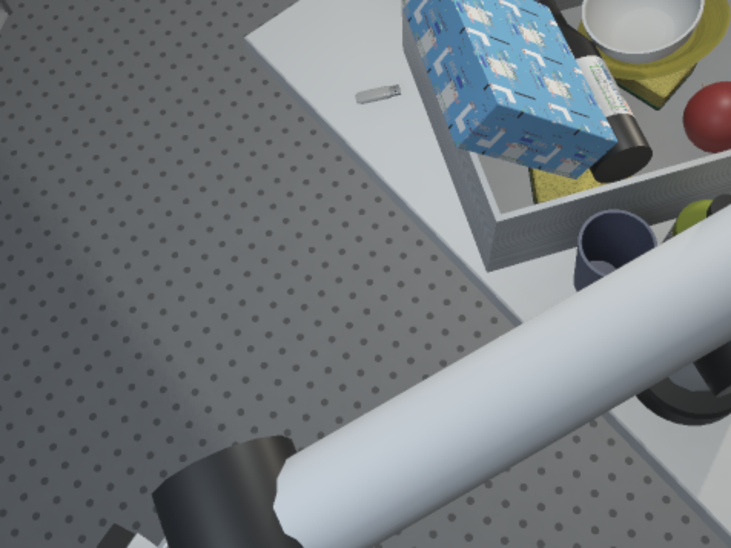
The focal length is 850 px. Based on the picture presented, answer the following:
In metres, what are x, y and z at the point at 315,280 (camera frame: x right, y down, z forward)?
(-0.105, 0.012, 1.790)

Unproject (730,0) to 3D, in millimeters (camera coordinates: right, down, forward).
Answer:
(434, -325, 992)

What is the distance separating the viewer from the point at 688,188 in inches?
32.43

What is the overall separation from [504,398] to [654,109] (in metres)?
0.579

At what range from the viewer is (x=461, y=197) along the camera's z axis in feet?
2.945

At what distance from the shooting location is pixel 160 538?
160.6 centimetres

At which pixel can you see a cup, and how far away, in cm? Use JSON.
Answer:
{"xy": [610, 244], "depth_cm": 84.4}

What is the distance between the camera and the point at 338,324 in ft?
5.739

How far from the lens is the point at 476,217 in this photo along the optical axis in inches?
33.41

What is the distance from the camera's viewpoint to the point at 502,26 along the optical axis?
781mm

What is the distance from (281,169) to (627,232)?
1186 mm

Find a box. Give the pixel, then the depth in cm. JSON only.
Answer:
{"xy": [504, 74], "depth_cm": 72.6}

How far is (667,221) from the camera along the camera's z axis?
2.919ft

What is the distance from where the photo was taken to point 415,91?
97.1 centimetres

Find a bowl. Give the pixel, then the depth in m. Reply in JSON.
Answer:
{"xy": [642, 9], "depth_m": 0.903}
